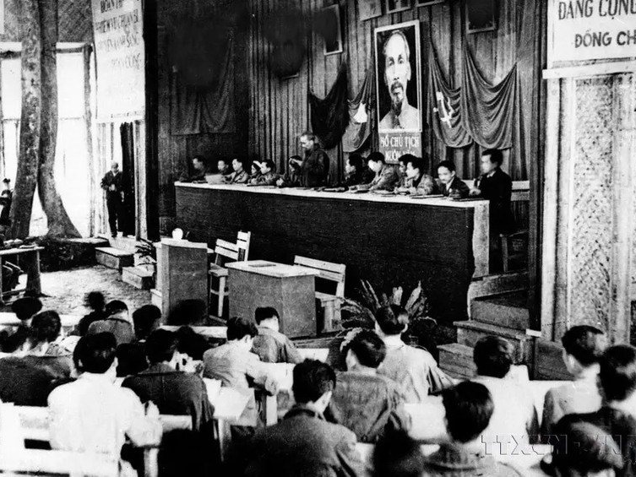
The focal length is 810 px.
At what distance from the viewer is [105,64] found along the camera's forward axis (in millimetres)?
12280

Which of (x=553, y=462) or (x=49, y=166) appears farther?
(x=49, y=166)

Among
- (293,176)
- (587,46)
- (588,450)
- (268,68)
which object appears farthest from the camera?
(268,68)

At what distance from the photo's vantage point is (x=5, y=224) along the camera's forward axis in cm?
976

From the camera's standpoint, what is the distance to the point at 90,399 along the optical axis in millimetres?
3599

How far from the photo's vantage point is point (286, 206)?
939cm

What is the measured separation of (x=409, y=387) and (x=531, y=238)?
2783 mm

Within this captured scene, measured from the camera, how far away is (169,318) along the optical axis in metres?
8.24

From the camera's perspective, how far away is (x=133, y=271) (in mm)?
10485

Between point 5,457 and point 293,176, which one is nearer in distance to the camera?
point 5,457

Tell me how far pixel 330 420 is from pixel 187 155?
955 cm

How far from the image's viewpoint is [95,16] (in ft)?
39.9

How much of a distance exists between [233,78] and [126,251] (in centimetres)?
338

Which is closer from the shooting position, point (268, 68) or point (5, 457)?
point (5, 457)

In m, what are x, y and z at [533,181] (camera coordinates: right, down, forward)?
(1.69, -0.45, 6.38)

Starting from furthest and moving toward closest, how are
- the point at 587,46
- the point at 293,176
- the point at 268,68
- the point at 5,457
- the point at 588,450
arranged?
1. the point at 268,68
2. the point at 293,176
3. the point at 587,46
4. the point at 5,457
5. the point at 588,450

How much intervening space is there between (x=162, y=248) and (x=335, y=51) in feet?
15.9

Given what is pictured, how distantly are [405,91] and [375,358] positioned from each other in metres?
7.19

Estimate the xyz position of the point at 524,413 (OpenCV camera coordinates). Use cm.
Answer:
(87, 74, 342)

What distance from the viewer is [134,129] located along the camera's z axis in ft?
41.1

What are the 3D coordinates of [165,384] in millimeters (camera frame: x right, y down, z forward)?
(-719, 691, 3847)

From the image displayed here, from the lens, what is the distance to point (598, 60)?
5.75m

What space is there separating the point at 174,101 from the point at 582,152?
7.70m
